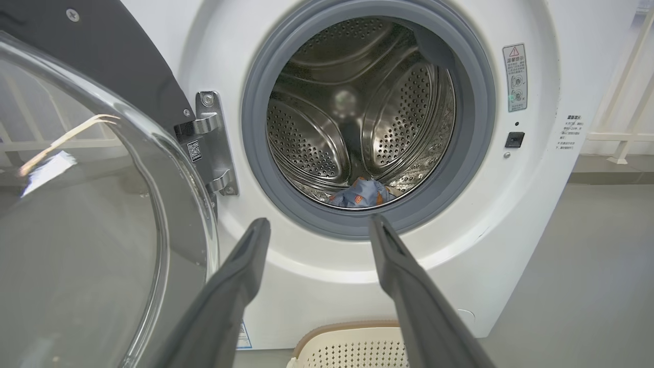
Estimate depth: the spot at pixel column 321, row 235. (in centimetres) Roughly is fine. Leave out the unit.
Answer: 42
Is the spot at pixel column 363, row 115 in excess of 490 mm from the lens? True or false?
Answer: True
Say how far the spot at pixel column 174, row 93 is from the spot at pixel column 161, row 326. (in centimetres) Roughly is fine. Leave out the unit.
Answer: 23
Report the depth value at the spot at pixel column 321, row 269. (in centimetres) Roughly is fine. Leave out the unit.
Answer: 44
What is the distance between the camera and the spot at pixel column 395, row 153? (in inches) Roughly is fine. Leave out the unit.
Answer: 29
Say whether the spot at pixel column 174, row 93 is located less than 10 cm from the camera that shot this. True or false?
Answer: False
